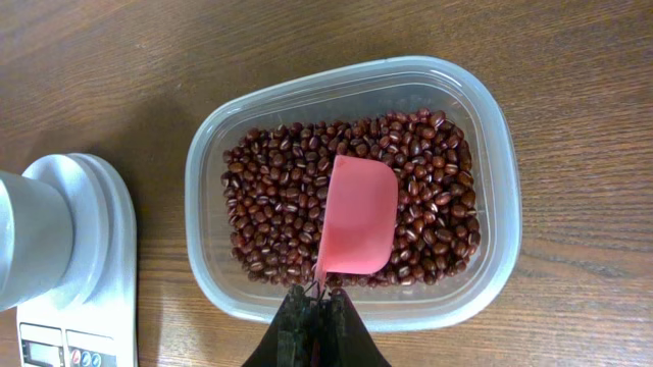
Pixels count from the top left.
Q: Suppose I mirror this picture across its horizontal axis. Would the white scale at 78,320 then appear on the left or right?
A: left
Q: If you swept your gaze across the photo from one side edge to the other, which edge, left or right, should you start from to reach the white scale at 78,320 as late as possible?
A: right
